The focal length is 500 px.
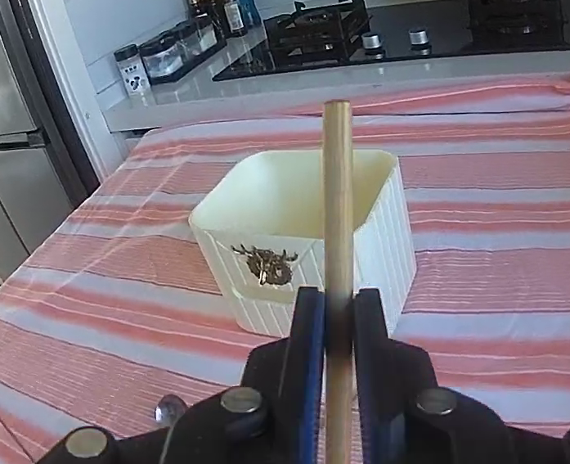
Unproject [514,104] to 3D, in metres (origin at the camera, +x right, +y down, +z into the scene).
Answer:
(0.326, -0.176, 0.644)

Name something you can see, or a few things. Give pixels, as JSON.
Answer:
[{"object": "wooden chopstick", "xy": [336, 208]}]

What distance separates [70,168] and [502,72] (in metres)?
0.936

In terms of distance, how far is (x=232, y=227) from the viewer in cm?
47.5

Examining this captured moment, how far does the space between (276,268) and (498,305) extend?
0.635 feet

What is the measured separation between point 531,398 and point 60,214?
123.3cm

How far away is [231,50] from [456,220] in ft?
2.821

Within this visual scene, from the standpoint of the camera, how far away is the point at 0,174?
1.316m

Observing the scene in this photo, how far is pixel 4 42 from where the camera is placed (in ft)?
3.141

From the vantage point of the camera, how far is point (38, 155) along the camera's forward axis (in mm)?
1147

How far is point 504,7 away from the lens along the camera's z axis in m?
0.806

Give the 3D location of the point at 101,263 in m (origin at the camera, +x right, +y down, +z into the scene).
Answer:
(-0.242, 0.046, 0.635)

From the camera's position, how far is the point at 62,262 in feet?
2.203

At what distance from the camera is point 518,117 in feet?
2.108

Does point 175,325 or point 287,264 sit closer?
point 287,264

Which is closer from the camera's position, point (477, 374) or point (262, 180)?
point (477, 374)

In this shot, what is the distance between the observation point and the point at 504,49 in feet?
2.412

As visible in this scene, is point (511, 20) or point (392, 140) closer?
point (392, 140)
